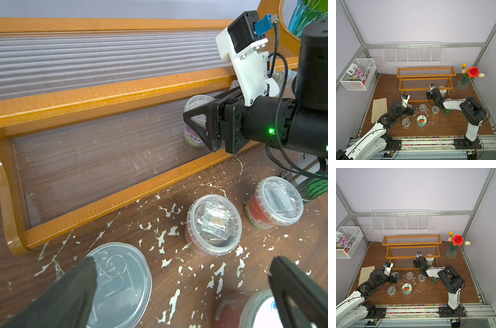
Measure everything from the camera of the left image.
Counting only the direction the gripper points, the pull-tab tin at pixel (x=121, y=280) is ahead of the jaw tips by 2 in.
On the wrist cam picture, the pull-tab tin at pixel (x=121, y=280) is away from where the fingers aim, vertically, by 4 in down.
The side of the gripper that the pull-tab tin at pixel (x=121, y=280) is on is the left.
